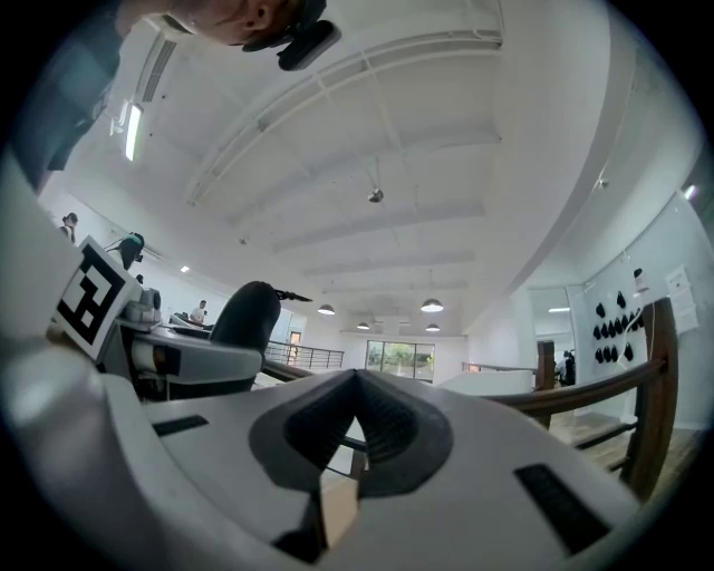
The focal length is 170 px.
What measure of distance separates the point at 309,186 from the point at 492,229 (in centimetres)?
346.2

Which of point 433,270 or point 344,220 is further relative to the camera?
point 433,270

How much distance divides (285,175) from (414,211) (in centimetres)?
249.2

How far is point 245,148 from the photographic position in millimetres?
1744

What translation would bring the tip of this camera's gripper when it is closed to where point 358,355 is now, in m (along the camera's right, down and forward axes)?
(-0.072, 3.029, 7.125)

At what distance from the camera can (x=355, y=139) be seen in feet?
6.30

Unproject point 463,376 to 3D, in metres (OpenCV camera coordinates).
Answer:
(1.149, 0.999, 1.567)

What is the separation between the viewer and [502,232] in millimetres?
2142

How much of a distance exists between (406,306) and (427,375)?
305.0 cm

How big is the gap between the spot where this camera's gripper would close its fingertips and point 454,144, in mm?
2788

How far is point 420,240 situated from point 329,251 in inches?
95.91

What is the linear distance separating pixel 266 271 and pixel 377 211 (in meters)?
4.04

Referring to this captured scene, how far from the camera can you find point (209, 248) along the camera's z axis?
3.73 m

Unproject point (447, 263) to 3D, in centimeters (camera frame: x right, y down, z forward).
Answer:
(233.7, -61.9, 416.1)

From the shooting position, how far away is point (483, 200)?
8.051 feet

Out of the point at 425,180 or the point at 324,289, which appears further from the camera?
the point at 324,289

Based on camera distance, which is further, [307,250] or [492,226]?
[307,250]

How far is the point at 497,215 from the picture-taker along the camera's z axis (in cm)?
221.9

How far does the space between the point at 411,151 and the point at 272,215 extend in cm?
317.3

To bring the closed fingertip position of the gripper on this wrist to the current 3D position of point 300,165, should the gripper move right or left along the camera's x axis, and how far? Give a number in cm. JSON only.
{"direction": "left", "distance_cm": 98.3}

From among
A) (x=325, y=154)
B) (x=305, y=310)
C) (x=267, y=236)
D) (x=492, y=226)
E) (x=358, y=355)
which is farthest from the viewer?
(x=358, y=355)

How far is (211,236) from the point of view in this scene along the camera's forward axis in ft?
12.01

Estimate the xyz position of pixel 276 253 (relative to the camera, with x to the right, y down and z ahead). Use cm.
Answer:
(-267.5, -105.5, 493.9)

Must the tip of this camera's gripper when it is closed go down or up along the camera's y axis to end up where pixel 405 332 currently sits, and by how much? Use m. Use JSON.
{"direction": "down", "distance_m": 1.931}

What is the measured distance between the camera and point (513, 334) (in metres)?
2.31

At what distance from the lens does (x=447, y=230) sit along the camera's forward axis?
3.26 meters

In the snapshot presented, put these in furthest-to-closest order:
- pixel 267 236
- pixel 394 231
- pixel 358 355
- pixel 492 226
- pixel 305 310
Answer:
1. pixel 358 355
2. pixel 305 310
3. pixel 267 236
4. pixel 394 231
5. pixel 492 226
